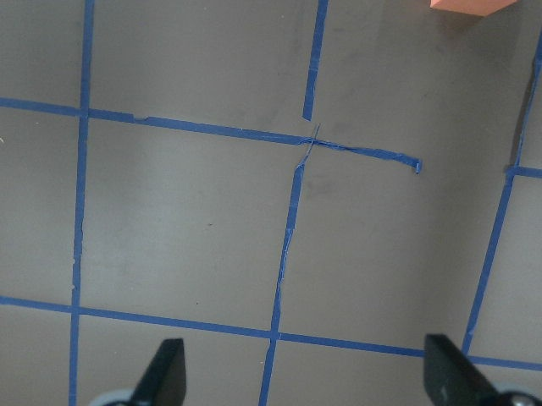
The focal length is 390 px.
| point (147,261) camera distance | 18.4 in |
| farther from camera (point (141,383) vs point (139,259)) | point (139,259) |
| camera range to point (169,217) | 17.9 in |
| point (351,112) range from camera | 16.9 in |
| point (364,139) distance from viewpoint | 17.2 in |
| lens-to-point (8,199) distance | 17.9 in |
